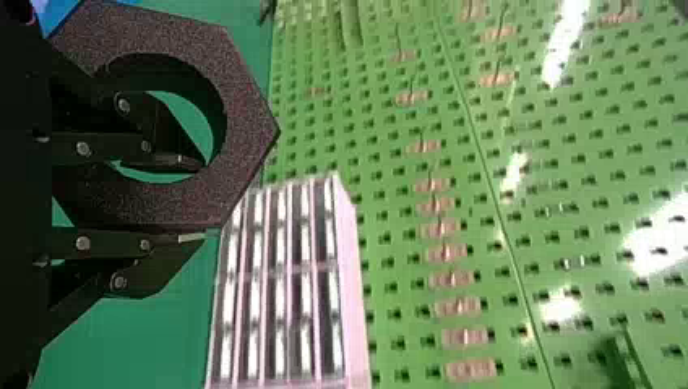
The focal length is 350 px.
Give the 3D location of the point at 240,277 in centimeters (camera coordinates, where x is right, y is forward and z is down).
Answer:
(-16.9, 56.6, 13.0)

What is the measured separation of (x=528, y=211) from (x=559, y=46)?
0.45 meters

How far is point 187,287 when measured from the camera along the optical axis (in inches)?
20.27

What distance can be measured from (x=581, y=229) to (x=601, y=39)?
19.22 inches

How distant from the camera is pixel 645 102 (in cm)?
69.9

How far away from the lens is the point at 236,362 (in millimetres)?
504

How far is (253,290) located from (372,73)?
64.1 cm

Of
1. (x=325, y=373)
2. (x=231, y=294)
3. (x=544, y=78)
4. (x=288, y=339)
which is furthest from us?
(x=544, y=78)

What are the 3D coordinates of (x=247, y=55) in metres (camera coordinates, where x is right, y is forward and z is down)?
(-0.252, 0.895, -0.364)

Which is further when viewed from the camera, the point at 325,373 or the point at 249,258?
the point at 249,258

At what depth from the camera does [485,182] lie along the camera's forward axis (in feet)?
2.31

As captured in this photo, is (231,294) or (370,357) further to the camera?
(370,357)

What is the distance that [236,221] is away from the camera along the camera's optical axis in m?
0.61

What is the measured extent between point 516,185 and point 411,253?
24.8cm

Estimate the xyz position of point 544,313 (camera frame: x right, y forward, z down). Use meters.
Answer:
(0.327, 0.572, 0.191)

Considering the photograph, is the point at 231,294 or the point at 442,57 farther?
the point at 442,57

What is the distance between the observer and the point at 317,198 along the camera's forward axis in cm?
60.2

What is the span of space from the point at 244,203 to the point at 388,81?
1.643ft

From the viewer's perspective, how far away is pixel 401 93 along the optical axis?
2.849ft

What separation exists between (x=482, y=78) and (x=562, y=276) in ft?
1.58

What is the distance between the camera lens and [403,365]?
1.930 ft

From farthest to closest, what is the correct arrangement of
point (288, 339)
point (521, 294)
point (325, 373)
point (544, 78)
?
point (544, 78), point (521, 294), point (288, 339), point (325, 373)

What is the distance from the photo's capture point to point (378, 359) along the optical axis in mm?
602
